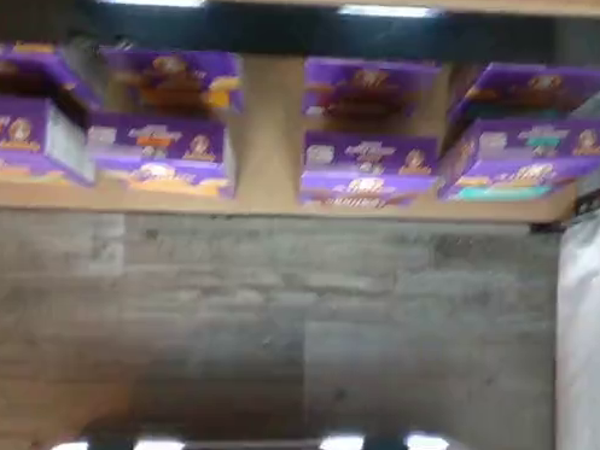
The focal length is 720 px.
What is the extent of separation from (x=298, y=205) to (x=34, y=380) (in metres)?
0.42

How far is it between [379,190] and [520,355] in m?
0.36

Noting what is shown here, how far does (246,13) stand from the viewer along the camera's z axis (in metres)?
0.31

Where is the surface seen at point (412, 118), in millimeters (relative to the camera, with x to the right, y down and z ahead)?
(146, -138, 942)

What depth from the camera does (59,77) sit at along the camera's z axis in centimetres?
81.7

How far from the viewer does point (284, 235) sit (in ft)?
3.29

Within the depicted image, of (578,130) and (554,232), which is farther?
(554,232)

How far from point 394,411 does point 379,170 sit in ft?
1.28

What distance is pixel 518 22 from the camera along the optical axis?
1.024ft

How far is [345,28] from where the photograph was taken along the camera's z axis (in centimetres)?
32.1

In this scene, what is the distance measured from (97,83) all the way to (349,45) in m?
0.64

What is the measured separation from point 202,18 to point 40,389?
2.572ft

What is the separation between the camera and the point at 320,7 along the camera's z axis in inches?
11.94

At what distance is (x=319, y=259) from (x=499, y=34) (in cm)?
69.1

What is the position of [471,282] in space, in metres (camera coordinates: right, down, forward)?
(0.237, 0.080, 1.000)

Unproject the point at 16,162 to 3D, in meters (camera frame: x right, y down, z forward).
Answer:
(-0.296, -0.065, 0.774)

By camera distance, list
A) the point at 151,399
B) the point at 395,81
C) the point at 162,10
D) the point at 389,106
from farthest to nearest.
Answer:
1. the point at 151,399
2. the point at 389,106
3. the point at 395,81
4. the point at 162,10

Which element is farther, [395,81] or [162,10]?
[395,81]

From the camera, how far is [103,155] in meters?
0.74

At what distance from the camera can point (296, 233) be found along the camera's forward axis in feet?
3.29

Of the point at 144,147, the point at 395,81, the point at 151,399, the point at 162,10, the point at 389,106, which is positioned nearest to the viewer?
the point at 162,10

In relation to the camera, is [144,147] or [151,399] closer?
[144,147]

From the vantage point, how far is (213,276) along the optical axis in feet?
3.26
